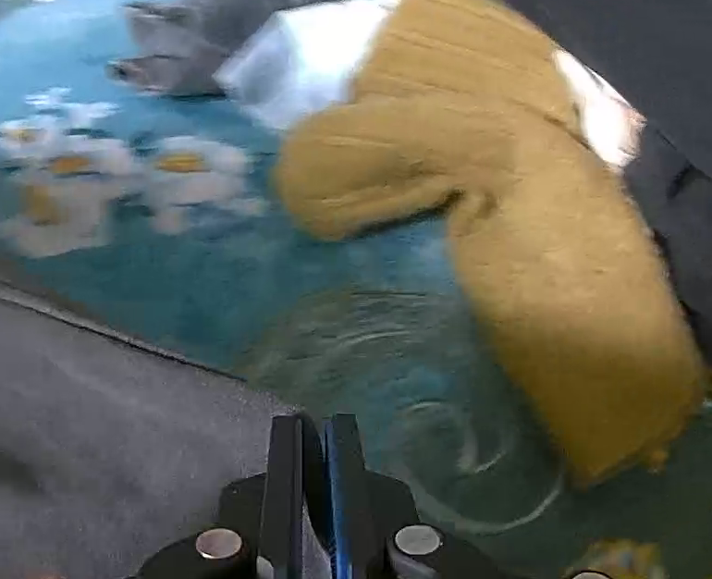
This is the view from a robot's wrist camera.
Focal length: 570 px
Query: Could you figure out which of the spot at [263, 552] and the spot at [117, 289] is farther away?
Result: spot at [117, 289]
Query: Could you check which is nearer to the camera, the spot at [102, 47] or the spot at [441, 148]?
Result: spot at [441, 148]
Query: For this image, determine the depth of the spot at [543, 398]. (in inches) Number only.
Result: 9.5
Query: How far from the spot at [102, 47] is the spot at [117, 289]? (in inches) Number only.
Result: 11.0
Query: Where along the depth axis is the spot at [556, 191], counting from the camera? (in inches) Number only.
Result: 10.3
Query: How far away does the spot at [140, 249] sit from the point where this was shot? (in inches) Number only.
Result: 11.4
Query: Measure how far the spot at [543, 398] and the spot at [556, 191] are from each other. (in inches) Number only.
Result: 3.9
